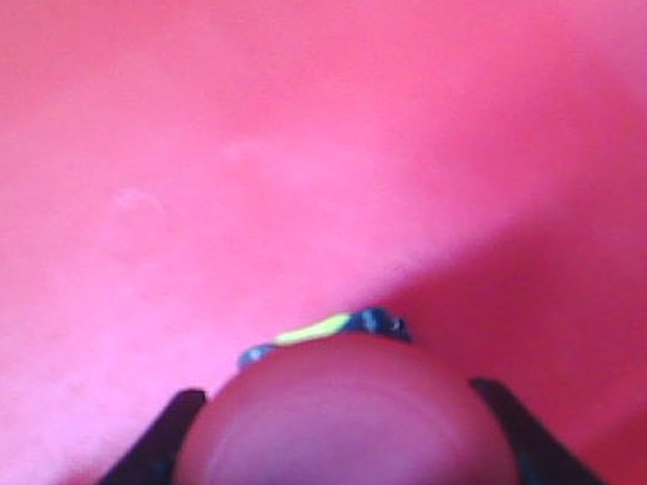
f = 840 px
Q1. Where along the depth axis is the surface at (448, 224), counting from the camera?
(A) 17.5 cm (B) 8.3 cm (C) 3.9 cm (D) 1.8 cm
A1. (A)

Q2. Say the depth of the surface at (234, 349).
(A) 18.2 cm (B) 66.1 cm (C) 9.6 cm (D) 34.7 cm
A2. (A)

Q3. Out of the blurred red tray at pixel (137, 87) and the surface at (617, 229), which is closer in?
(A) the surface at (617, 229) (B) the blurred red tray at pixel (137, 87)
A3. (A)

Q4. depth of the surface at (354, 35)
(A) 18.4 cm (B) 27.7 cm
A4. (A)

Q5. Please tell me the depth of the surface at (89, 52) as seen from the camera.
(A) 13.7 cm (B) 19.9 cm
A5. (B)

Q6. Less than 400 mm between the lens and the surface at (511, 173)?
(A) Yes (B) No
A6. (A)

